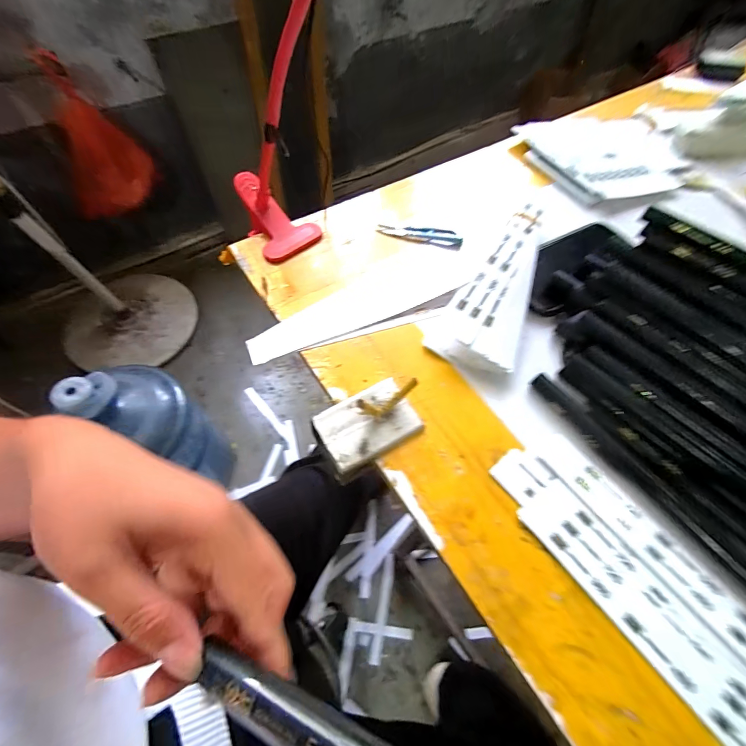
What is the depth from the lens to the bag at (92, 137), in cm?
105.3
